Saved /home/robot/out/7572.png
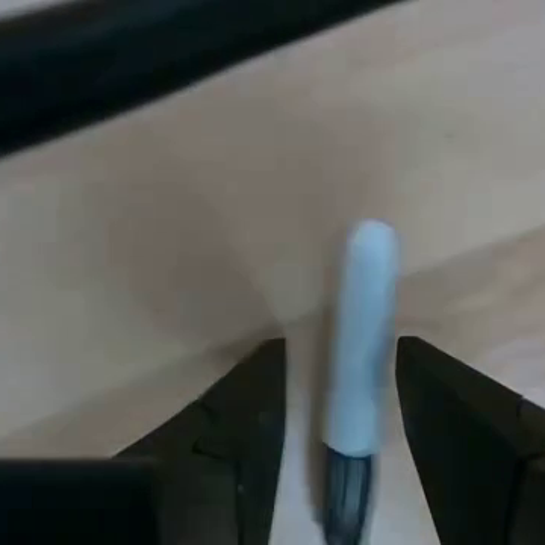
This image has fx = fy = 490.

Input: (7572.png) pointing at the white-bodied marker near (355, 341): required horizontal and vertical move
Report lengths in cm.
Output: 0.2 cm to the right; 0.4 cm up
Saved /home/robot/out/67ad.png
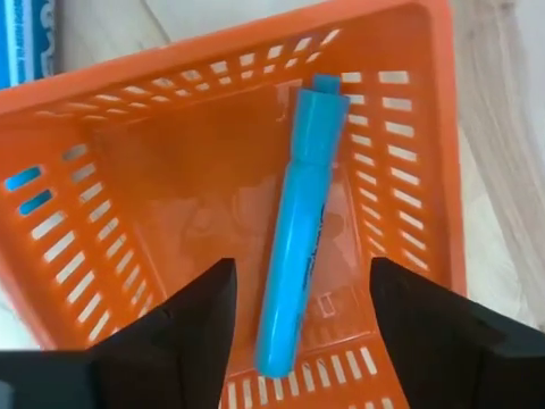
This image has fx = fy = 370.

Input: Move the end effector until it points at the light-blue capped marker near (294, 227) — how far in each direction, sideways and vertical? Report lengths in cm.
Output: 0.1 cm to the left; 0.3 cm up
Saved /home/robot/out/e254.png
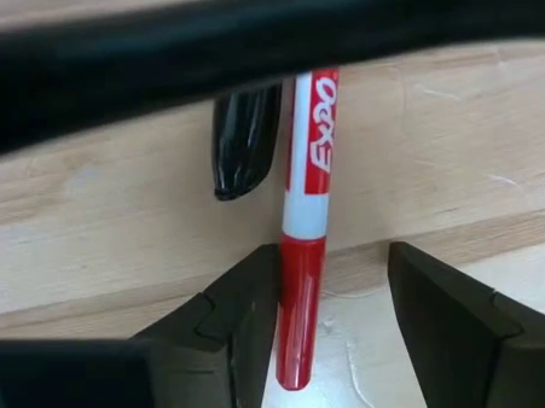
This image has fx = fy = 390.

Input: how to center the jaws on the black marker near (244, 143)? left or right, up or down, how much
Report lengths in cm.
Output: 2.2 cm to the left; 3.7 cm up
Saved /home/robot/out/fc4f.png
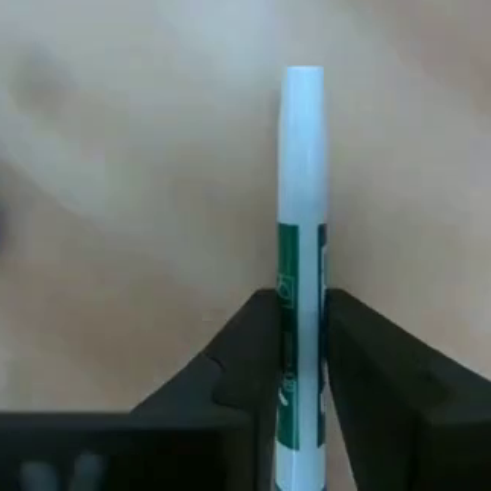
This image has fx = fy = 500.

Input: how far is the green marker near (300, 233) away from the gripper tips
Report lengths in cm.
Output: 1.7 cm
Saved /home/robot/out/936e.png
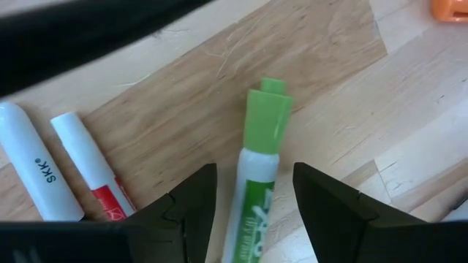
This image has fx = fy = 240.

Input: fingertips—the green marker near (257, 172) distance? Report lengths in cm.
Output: 2.7 cm
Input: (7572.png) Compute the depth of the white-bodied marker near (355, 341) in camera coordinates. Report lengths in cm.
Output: 11.0 cm
